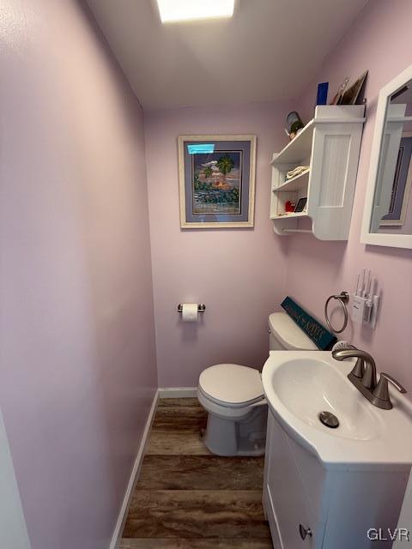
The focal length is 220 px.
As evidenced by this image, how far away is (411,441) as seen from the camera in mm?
595

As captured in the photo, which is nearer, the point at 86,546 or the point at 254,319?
the point at 86,546

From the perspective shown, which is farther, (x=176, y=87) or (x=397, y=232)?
(x=176, y=87)

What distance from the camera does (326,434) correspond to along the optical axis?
1.98ft

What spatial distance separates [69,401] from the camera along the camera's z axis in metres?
0.69

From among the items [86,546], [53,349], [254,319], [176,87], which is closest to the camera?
[53,349]

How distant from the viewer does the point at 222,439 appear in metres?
1.43

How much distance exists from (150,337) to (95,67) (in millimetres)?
1562

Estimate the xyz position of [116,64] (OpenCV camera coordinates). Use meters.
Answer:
(-0.45, -1.05, 1.09)

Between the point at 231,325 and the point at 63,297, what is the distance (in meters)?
1.37

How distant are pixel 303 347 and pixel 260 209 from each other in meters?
1.00

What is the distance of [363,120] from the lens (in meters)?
0.88

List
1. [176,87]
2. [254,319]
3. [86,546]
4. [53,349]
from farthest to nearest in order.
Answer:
1. [254,319]
2. [176,87]
3. [86,546]
4. [53,349]

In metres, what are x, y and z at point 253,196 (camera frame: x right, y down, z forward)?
(0.35, -0.57, 1.58)

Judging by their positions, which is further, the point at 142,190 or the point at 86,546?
the point at 142,190

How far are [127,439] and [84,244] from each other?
111 centimetres

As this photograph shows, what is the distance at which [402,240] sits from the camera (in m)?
0.68

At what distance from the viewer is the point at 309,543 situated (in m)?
0.66

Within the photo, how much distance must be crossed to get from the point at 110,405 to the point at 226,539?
34.7 inches

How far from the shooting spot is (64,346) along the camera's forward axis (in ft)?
2.21

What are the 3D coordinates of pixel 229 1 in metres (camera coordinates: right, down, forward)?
(0.09, -1.01, 0.81)

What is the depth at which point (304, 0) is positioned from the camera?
0.83 metres

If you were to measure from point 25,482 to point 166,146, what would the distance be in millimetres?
1750
